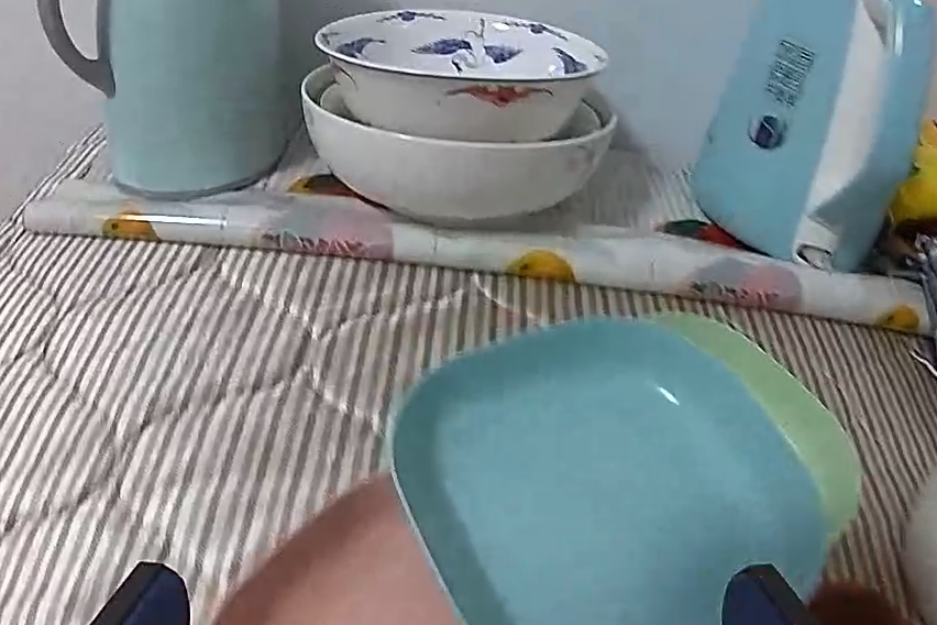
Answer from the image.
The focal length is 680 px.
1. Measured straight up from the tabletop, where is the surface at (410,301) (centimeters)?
0.0 cm
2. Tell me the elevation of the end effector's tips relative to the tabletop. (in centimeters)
11.7 cm
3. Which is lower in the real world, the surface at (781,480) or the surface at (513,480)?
The surface at (513,480)
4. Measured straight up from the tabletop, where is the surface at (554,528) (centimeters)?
3.2 cm
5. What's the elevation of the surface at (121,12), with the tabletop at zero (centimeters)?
13.2 cm
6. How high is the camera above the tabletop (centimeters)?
23.6 cm
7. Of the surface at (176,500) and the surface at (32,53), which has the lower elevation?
The surface at (176,500)
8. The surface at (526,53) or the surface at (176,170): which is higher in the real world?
The surface at (526,53)
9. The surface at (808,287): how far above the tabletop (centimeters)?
2.3 cm
